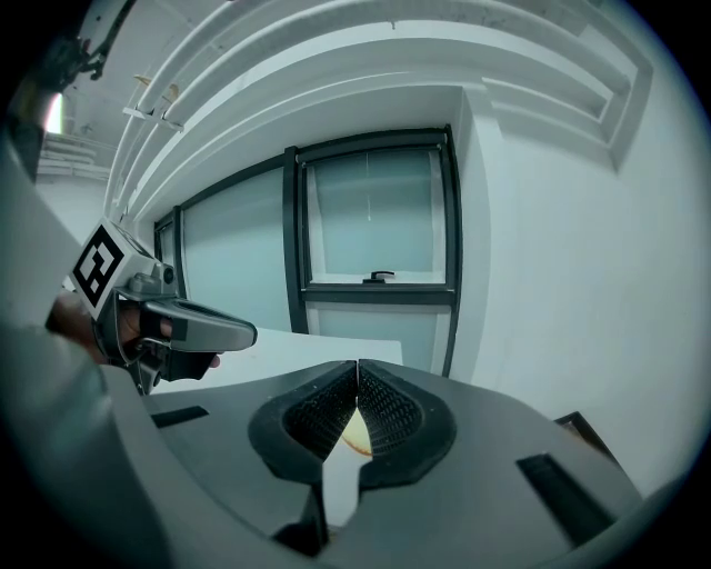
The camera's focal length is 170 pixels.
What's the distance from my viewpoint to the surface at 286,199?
Depth: 0.861 m.
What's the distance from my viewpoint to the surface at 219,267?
The surface at 219,267 sits about 1.205 m away.
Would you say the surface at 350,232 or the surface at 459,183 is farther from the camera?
My answer is the surface at 350,232.
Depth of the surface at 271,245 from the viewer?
Somewhere near 1.024 m.
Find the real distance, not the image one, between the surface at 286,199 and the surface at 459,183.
Roughly 0.911 m.
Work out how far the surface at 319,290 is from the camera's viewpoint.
0.934 m from the camera.
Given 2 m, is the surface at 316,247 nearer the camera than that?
yes
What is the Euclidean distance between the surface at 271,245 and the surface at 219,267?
They're about 0.657 m apart.
